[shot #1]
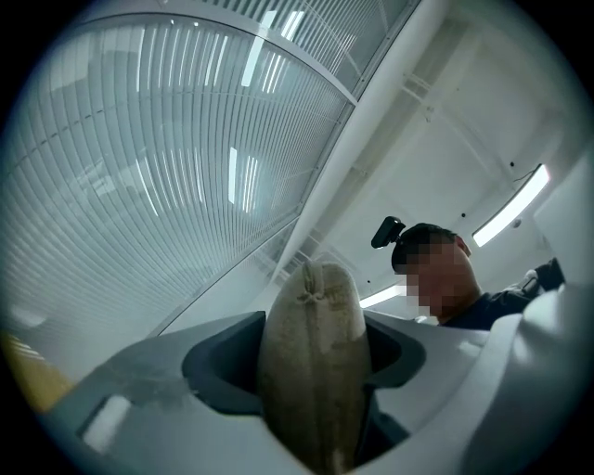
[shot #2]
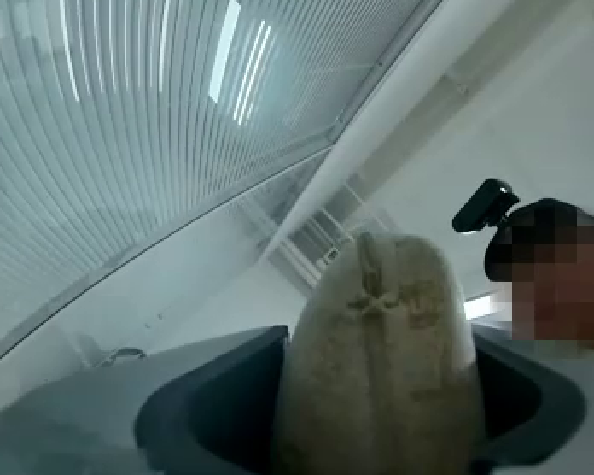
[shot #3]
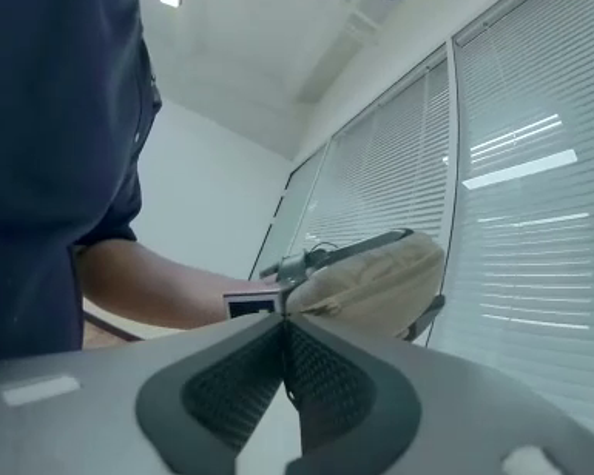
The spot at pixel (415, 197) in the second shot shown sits 2.34 meters from the camera.
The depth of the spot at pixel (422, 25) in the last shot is 0.87 meters.
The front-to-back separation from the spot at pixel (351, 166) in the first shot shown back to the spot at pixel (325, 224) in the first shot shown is 0.79 meters.
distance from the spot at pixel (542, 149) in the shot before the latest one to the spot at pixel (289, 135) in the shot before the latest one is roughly 1.93 meters
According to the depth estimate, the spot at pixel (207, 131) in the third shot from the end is 0.26 meters from the camera.
